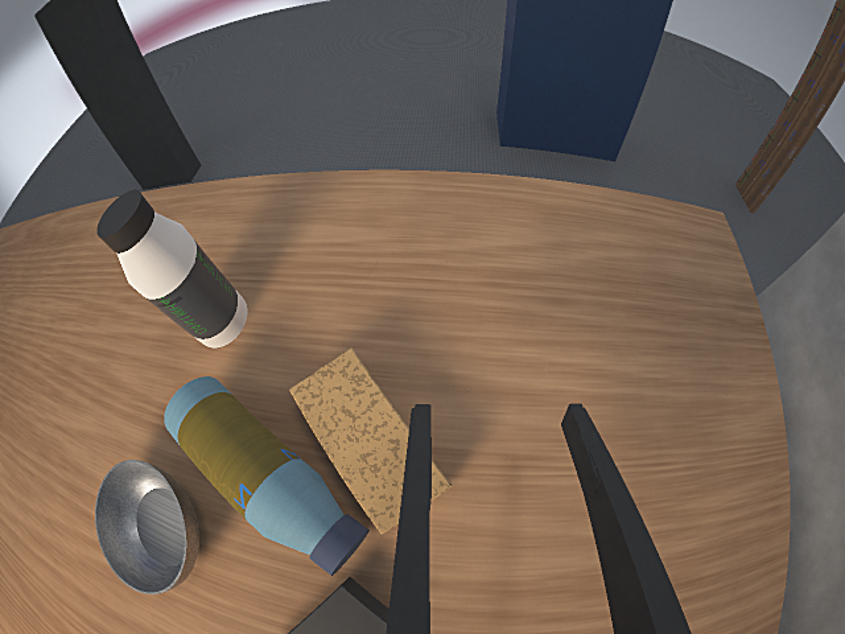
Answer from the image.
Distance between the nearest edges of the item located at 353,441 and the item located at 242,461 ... 0.2in
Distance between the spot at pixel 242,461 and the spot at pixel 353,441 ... 2.1in
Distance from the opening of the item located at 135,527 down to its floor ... 1.0in
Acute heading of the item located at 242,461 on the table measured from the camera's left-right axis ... 35°
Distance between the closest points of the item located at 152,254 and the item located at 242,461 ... 1.3in
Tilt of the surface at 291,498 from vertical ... 61°
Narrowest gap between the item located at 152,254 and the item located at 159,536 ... 3.4in
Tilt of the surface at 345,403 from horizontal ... 0°
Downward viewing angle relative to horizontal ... 63°
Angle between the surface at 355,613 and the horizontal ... 0°
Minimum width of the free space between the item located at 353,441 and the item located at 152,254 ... 2.7in
